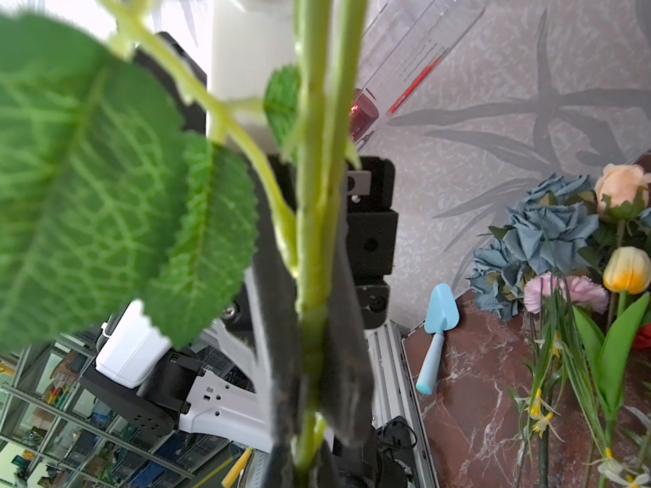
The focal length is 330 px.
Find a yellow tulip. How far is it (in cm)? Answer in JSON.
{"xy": [629, 271], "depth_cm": 32.0}
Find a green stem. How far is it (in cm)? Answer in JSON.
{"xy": [609, 424], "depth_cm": 30.7}
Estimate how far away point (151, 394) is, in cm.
36.5
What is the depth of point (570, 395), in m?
0.37
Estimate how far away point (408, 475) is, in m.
0.47
